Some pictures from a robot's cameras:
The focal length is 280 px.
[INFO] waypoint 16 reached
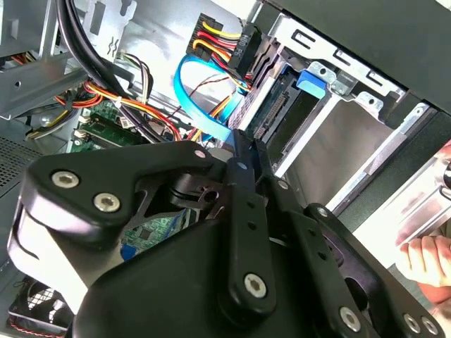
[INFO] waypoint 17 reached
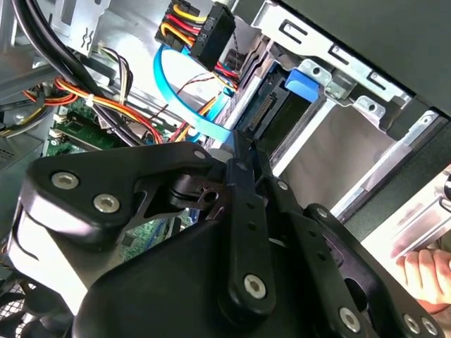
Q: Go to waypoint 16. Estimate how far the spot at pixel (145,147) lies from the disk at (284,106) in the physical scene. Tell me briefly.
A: ~10.4 centimeters
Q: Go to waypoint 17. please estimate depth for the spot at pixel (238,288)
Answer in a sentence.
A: It's about 6.2 centimeters away.
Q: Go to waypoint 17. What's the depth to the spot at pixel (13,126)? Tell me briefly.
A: Somewhere near 29.5 centimeters.
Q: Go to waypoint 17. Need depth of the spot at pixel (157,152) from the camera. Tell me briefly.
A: About 10.1 centimeters.
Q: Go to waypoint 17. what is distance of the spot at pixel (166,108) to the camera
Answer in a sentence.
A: Its depth is about 31.1 centimeters.
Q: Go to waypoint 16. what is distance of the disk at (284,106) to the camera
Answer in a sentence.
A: I'd estimate 17.4 centimeters.
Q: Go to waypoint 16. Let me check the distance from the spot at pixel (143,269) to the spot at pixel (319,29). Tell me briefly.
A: Somewhere around 13.0 centimeters.
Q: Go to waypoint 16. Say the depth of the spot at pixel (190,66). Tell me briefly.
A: Close to 30.8 centimeters.
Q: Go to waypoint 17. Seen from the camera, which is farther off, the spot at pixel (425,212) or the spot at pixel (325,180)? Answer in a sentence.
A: That's the spot at pixel (425,212).
